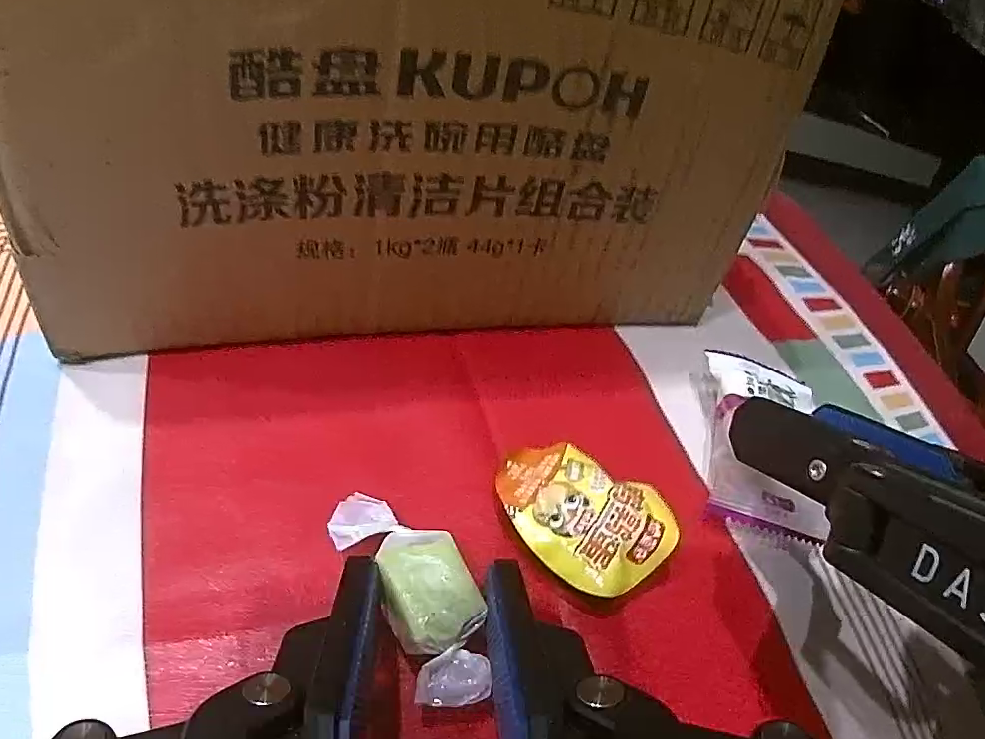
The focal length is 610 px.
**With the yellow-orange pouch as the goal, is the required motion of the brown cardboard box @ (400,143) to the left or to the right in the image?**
right

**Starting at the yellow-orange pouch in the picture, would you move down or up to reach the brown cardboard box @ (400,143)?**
up

